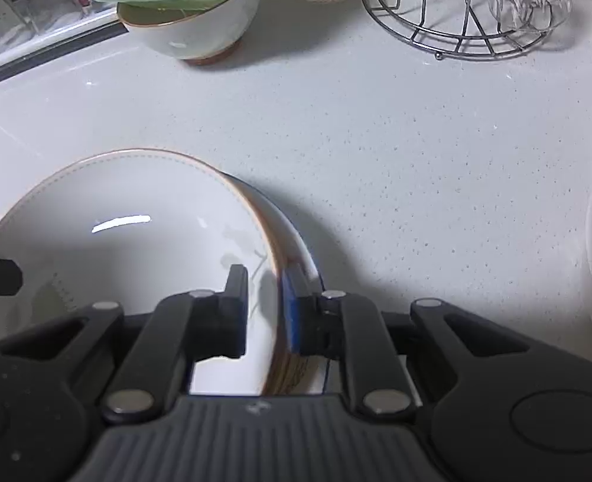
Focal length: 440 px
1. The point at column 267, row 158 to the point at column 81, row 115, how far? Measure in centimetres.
Roughly 18.1 centimetres.
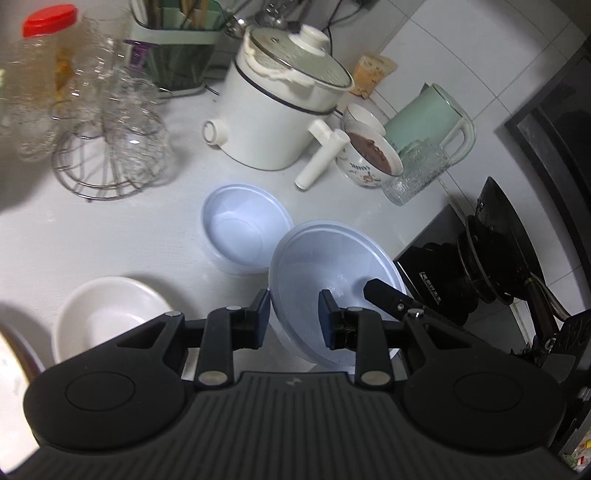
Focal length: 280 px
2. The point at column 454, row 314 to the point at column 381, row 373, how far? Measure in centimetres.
Roughly 55.4 centimetres.
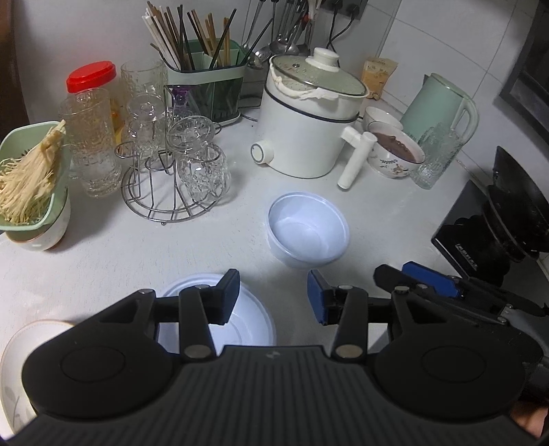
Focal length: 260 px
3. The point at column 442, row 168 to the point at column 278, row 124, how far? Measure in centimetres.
Roughly 41.7 centimetres.
